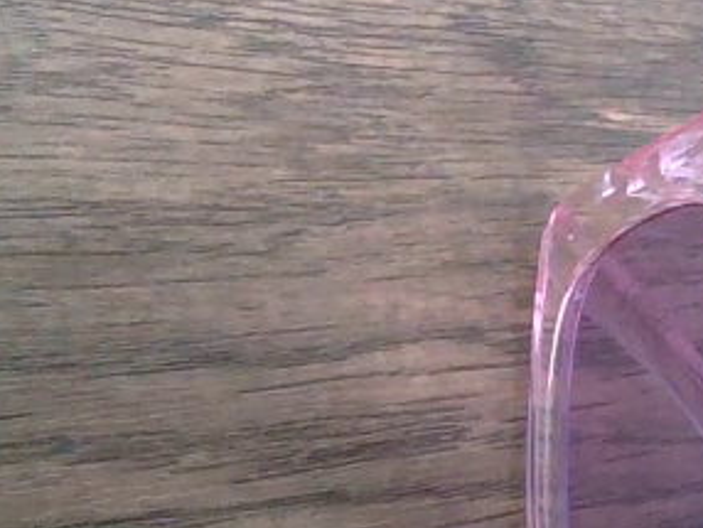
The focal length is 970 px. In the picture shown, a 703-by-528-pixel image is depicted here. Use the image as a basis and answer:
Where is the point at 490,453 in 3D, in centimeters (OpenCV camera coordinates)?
(1.8, 2.5, 12.8)

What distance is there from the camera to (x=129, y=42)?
124 mm

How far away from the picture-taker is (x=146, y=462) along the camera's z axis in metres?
0.11

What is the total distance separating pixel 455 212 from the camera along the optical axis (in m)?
0.14

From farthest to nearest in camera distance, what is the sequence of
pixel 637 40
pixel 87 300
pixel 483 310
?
pixel 637 40 → pixel 483 310 → pixel 87 300

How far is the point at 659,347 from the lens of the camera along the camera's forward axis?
0.478 feet

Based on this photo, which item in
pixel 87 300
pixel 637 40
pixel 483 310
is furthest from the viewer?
pixel 637 40

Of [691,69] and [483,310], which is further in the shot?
[691,69]

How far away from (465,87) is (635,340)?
0.04 m

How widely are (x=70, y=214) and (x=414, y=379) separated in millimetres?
48

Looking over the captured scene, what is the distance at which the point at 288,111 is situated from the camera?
13.1 centimetres

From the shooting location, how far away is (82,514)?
0.340 ft

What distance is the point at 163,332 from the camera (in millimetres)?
114

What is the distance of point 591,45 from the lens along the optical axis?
0.521ft

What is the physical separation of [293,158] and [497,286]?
0.111 ft

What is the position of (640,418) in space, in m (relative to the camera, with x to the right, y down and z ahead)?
(0.042, 0.023, 0.140)

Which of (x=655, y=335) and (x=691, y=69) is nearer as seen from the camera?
(x=655, y=335)

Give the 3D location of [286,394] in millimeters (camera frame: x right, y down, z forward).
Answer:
(-8, 16, 118)

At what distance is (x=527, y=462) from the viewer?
130mm

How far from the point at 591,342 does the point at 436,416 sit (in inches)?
1.14

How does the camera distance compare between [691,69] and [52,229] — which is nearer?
[52,229]

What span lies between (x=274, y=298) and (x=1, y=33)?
4.6 centimetres

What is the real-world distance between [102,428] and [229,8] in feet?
0.20
